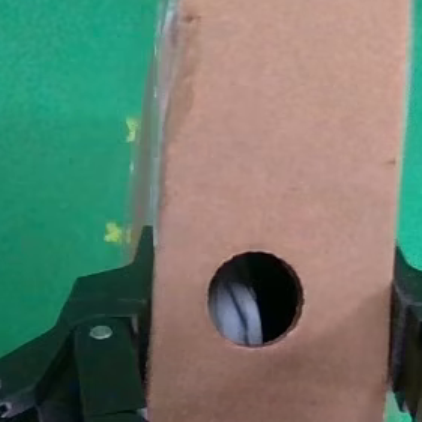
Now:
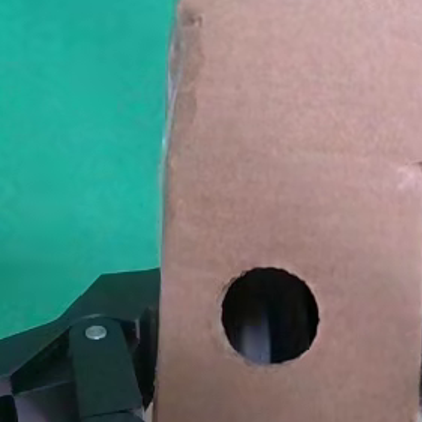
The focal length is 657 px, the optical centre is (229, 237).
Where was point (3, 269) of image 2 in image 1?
out of view
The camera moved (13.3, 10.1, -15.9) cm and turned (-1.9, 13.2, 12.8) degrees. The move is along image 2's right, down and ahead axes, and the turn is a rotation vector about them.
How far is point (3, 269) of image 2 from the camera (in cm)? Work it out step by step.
Match in image 1: out of view, so can't triangulate
Depth by eye ~ 52.5 cm
